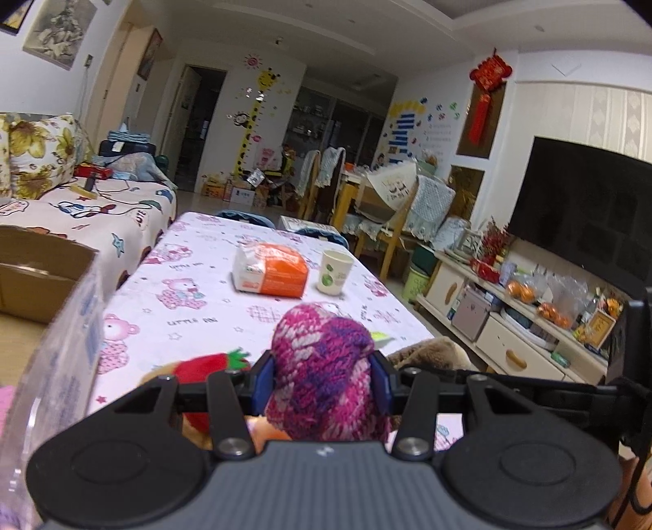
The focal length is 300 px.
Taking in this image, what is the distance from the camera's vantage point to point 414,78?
2643 mm

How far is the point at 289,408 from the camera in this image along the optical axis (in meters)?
0.12

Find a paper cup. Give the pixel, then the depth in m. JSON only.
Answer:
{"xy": [332, 271], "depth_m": 0.570}

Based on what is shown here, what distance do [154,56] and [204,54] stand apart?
1.04 meters

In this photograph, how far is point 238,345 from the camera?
35.5 centimetres

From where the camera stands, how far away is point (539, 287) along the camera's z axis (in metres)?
1.21

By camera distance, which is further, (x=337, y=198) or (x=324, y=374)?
(x=337, y=198)

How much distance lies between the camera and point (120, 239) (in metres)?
0.78

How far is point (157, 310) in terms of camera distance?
35.9 cm

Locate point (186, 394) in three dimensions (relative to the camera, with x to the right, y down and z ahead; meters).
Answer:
(-0.045, 0.035, 0.088)

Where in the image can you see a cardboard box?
(37, 269)

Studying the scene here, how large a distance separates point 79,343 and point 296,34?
142.63 inches

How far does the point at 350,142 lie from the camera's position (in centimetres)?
457.8

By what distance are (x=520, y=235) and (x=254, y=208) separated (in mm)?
3111

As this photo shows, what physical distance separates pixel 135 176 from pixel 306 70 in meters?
3.38

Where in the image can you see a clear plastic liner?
(61, 347)

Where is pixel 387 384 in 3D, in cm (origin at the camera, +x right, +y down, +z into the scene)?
(2.3, 3.6, 10.5)

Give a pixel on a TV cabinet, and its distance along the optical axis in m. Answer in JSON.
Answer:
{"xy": [501, 340], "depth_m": 1.274}

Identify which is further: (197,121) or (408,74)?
(197,121)

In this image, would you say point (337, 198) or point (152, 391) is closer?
point (152, 391)

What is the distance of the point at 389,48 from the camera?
90.75 inches

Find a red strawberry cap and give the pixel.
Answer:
(204,367)
